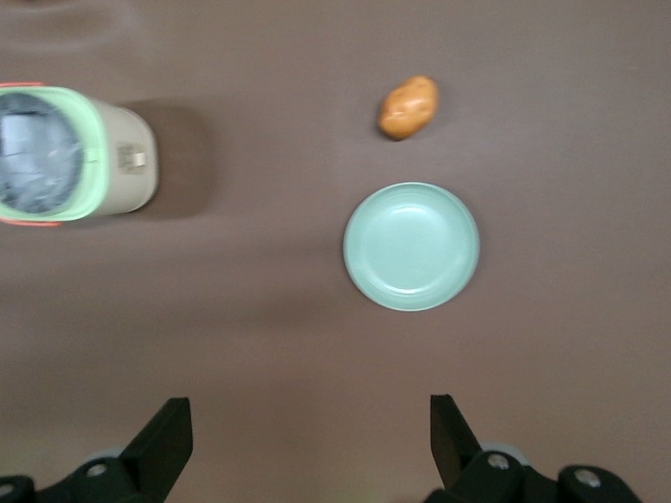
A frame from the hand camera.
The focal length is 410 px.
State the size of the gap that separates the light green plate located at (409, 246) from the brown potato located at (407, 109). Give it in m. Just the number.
0.064
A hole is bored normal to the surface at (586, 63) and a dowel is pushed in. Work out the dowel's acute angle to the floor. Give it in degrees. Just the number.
90
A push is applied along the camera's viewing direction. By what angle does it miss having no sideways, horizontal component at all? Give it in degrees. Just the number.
10
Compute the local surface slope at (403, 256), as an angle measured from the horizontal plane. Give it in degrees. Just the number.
1
